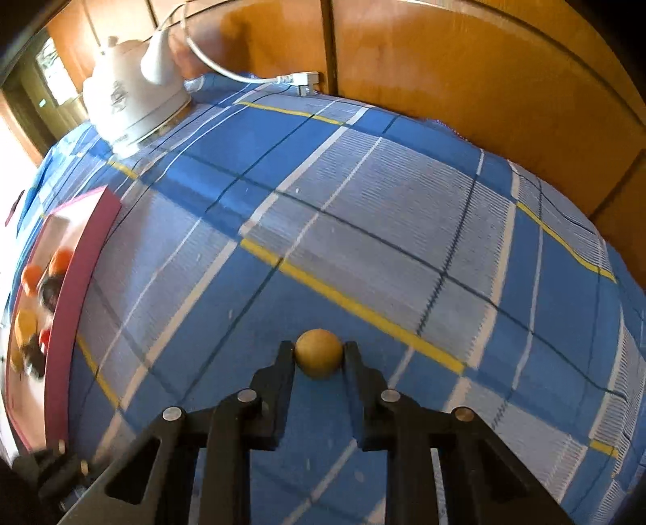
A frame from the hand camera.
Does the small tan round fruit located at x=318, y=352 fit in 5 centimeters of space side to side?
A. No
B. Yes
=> B
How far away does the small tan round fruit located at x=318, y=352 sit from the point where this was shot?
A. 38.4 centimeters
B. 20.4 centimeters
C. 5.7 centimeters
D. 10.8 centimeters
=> D
